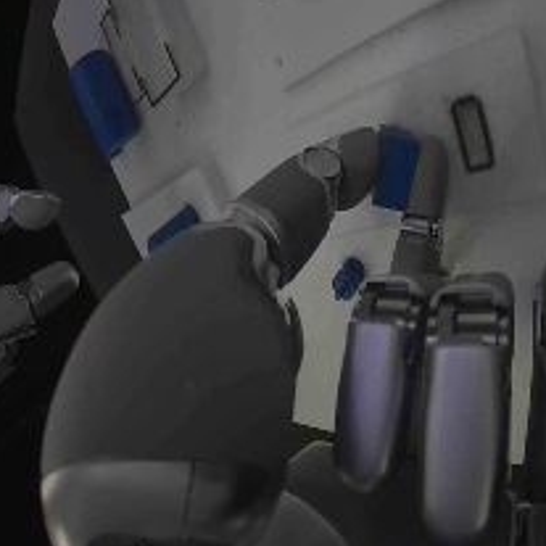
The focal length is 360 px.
Work out how far the point at (170,135) is from the camera's viewpoint. Give it in centimeters.
24.4 centimeters.

Which of the two, the point at (404,101) or the point at (98,64), is further from the camera?
The point at (98,64).

Could you estimate how far the point at (112,167) is from the camera? Give it in centimeters.
33.9 centimeters.

The point at (320,367) and the point at (523,365): which of them is farther from the lens?
The point at (320,367).

